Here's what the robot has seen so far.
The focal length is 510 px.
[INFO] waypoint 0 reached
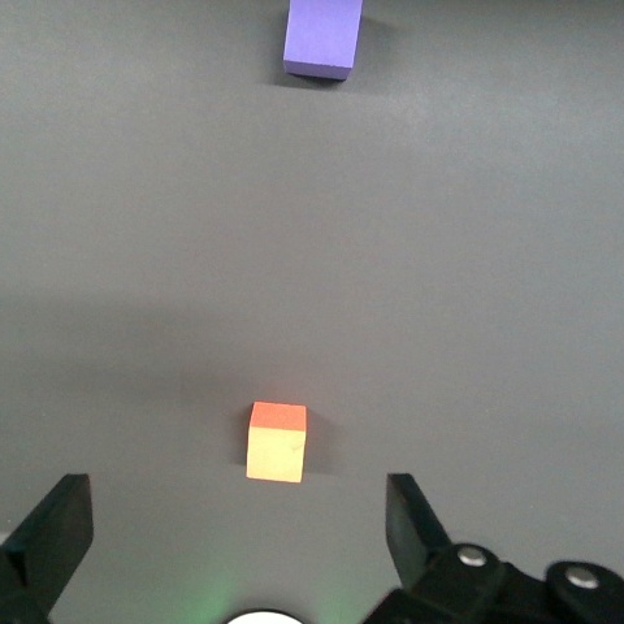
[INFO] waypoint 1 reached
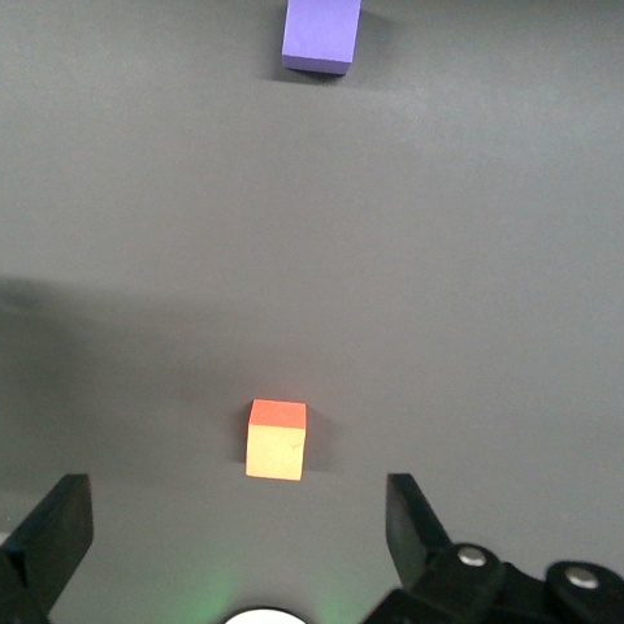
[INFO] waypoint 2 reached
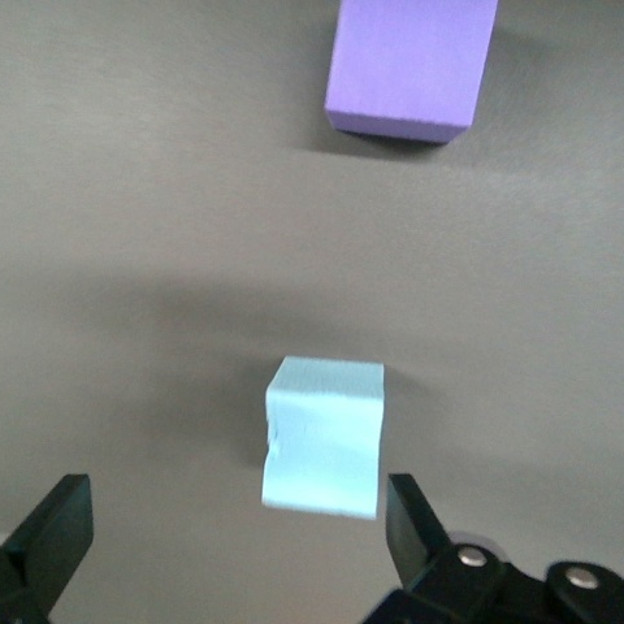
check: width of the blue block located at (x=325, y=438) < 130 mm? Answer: Yes
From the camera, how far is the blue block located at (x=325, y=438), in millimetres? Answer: About 244 mm
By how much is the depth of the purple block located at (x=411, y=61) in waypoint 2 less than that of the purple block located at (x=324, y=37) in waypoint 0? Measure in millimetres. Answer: 223 mm
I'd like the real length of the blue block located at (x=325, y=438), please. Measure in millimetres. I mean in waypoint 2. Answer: About 84 mm
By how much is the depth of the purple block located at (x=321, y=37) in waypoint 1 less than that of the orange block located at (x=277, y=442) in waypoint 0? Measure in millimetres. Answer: 104 mm
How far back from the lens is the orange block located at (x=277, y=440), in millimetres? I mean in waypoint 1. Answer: About 526 mm
